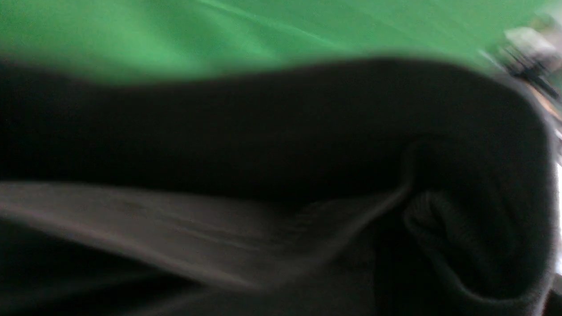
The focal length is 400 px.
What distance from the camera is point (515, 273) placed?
9.3 centimetres

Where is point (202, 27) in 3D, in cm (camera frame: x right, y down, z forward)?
(-6.8, -11.3, 35.3)

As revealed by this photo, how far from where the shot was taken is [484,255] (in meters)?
0.101

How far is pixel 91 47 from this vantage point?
0.327 m

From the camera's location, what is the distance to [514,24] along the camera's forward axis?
477 mm

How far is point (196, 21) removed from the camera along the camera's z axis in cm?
34.4

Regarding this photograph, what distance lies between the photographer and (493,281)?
9.5 cm

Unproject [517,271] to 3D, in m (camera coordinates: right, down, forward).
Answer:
(0.056, 0.027, 0.095)

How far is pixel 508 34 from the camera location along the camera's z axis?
0.488 m

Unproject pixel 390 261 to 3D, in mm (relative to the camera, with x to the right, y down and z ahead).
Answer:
(27, 26, 99)

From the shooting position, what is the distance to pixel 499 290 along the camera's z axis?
3.62 inches

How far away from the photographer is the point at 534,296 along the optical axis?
0.084m
